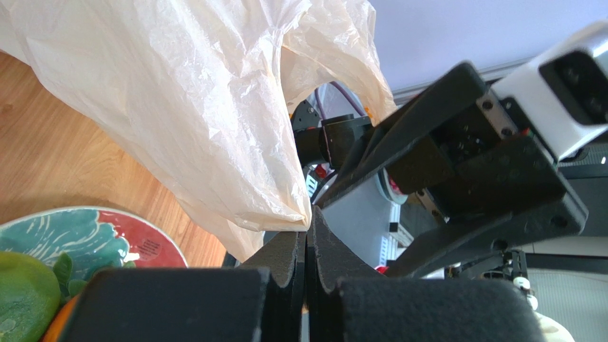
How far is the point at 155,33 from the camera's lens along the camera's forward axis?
3.87 inches

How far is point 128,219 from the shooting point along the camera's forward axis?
288 millimetres

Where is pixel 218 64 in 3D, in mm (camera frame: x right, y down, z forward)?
(-32, -39, 109)

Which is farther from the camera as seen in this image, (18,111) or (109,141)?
(109,141)

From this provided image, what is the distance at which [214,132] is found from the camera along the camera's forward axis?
10.4 cm

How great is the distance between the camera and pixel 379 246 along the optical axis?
2.703ft

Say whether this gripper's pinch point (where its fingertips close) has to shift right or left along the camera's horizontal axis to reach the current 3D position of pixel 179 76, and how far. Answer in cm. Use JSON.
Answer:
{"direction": "left", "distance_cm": 4.1}

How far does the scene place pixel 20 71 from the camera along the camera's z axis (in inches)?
10.02

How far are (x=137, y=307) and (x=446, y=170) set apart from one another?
20.2 centimetres

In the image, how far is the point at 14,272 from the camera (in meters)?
0.191

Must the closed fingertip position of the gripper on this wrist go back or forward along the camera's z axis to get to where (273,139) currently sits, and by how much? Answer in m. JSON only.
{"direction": "back", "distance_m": 0.036}

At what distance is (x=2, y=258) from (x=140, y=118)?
0.170 m

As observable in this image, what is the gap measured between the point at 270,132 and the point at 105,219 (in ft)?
0.785

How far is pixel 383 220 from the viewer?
858 millimetres

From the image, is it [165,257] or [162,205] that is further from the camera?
[162,205]

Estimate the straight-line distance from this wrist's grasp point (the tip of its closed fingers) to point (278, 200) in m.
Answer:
0.041

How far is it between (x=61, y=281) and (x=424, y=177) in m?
0.300

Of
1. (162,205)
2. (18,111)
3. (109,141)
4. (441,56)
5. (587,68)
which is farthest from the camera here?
(441,56)

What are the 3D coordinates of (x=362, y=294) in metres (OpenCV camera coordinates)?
(0.006, 0.013, 0.033)

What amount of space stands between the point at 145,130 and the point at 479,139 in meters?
0.184

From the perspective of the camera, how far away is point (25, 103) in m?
0.255

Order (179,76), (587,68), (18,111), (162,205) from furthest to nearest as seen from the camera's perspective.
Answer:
(162,205), (18,111), (587,68), (179,76)

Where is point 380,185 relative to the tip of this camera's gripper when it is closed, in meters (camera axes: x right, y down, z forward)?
(0.196, 0.014, 0.691)

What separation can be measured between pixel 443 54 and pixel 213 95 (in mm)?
711

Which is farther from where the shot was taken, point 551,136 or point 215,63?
point 551,136

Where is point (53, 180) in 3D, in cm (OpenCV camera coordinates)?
(-22.2, 0.6, 26.6)

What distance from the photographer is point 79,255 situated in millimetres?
265
